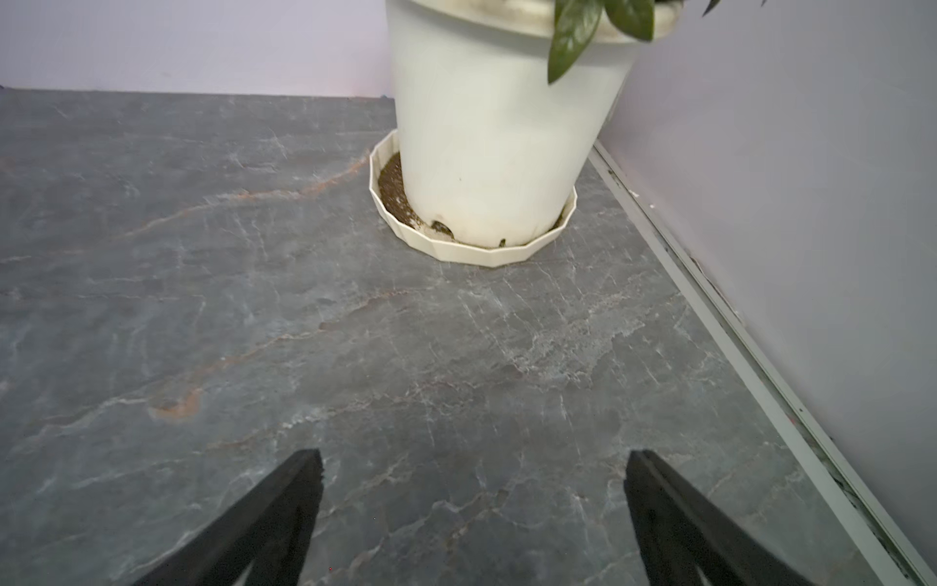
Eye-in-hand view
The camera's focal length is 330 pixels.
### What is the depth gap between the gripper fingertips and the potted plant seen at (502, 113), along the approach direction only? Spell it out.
one hundred eleven millimetres

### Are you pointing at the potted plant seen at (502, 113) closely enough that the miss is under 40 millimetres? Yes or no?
no

